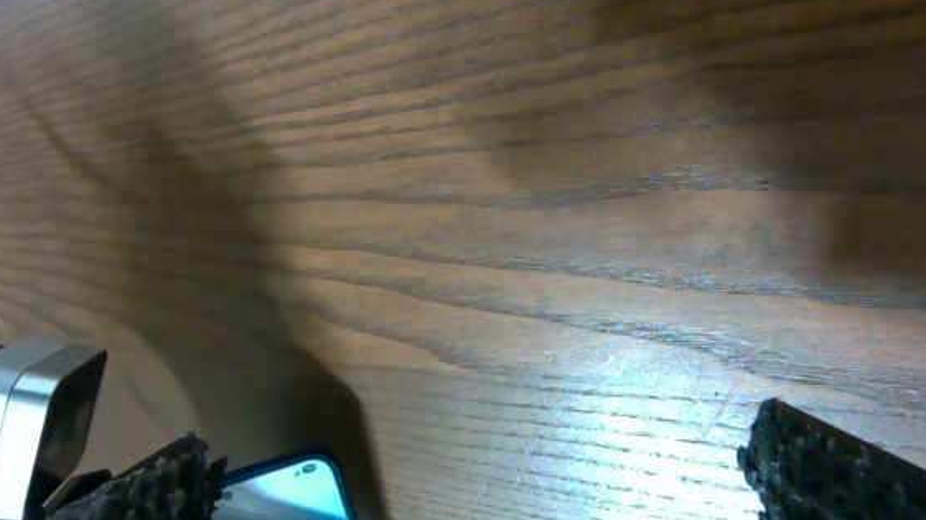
Is the phone at pixel (284,517) left or right of the gripper, and by how much?
a: right by 0.063m
b: left by 0.063m
-> b
What distance along the pointing axis separates the jaws from the phone at pixel (284,517)?
a: 0.015m
b: 0.031m
c: 0.063m
-> c
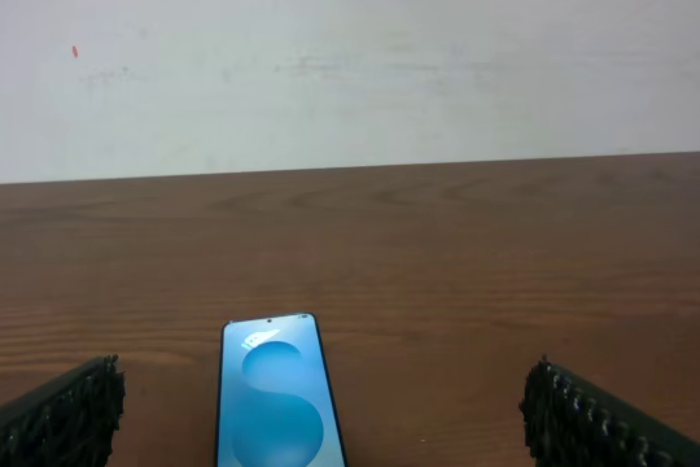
Is the phone at pixel (279,432) left or right of the gripper, and by how much?
a: right by 0.028m
b: left by 0.028m
-> b
What distance along the pointing axis separates the jaws from the phone at pixel (279,432)?
a: 0.103m
b: 0.068m
-> a
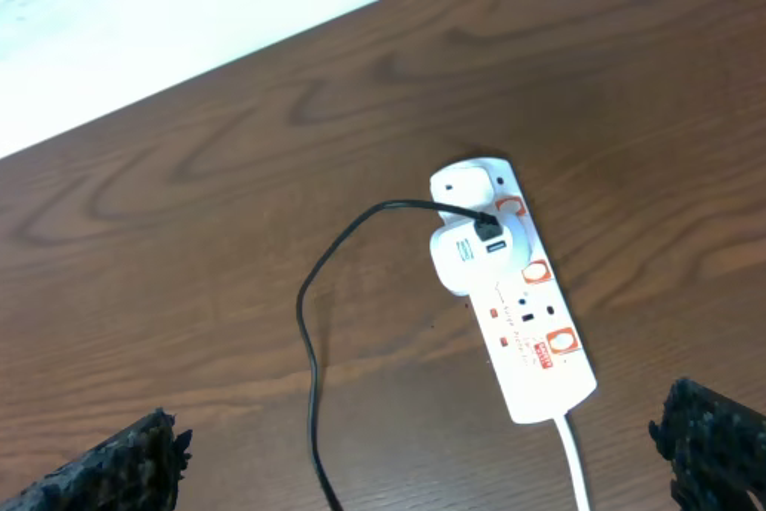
Is the white adapter at pixel (492,268) left or right of the gripper, and by how much?
a: left by 0.062m
b: right by 0.062m
-> b
What distance along the pointing axis separates the jaws from the white adapter at pixel (492,268)?
a: 0.233m
b: 0.139m
-> a
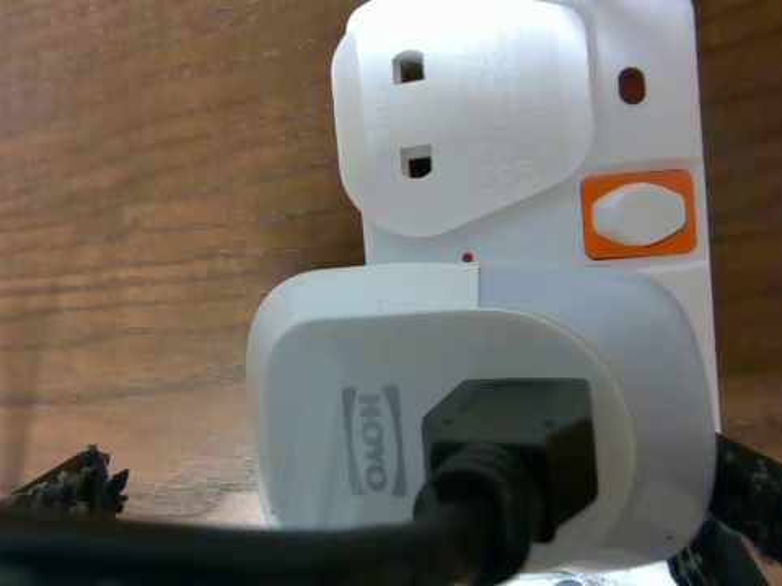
Is the white adapter at pixel (372,339) left or right of the gripper, and by how much? [m]
-> right by 0.002m
